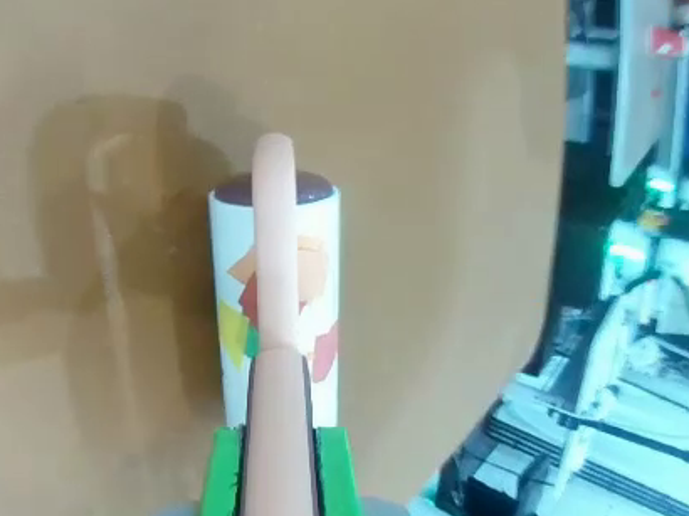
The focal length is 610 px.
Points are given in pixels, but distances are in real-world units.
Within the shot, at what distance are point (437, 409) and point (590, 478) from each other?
3143 millimetres

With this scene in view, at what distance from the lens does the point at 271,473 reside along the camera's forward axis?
0.393ft

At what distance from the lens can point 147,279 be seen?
200 mm

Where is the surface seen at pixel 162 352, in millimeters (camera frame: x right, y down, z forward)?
(-66, 34, 212)

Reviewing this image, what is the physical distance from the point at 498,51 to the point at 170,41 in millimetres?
301

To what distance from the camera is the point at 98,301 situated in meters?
0.184

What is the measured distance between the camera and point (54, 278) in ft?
0.552

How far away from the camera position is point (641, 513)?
2.825 m

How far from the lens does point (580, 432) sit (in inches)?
67.66

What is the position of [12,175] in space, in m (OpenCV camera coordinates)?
(-0.091, -0.024, 0.150)

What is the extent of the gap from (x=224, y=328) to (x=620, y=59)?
1354 millimetres

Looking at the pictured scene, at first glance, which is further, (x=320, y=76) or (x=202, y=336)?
(x=320, y=76)

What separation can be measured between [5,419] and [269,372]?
88 millimetres

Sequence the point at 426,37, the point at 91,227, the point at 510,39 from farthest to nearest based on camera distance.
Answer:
the point at 510,39 → the point at 426,37 → the point at 91,227

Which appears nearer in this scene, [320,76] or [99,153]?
[99,153]

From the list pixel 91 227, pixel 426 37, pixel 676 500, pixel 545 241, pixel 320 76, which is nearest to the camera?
pixel 91 227

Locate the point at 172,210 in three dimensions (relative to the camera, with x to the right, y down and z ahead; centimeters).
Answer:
(-5.9, -1.7, 20.3)

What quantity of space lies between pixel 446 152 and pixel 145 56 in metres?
0.233

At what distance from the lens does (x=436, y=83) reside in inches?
13.60

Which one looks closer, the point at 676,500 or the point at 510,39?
the point at 510,39

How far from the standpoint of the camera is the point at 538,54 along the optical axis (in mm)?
501

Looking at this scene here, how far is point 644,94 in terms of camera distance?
1513 mm

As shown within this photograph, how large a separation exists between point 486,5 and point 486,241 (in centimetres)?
17.7
